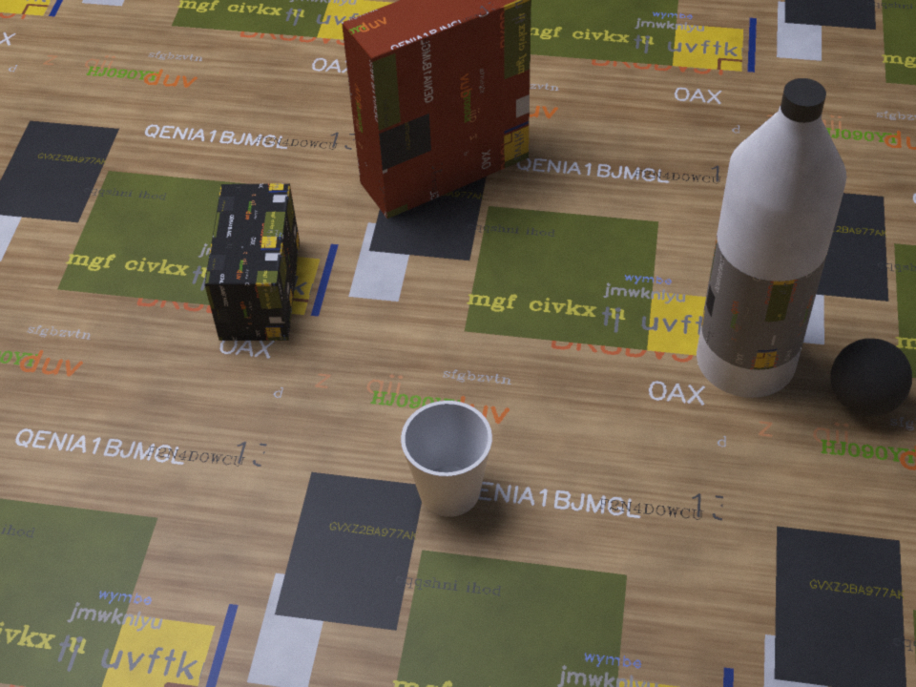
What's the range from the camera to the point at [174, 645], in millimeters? about 1086 mm
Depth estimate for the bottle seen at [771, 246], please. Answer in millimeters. about 1067 mm
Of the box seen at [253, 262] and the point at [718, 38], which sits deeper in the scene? the point at [718, 38]
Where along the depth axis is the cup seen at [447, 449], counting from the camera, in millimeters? about 1163 mm
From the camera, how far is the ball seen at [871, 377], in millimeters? about 1154 mm
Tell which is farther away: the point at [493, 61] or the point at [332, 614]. the point at [493, 61]
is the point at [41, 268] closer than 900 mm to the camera no
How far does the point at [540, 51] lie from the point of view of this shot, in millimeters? about 1509 mm
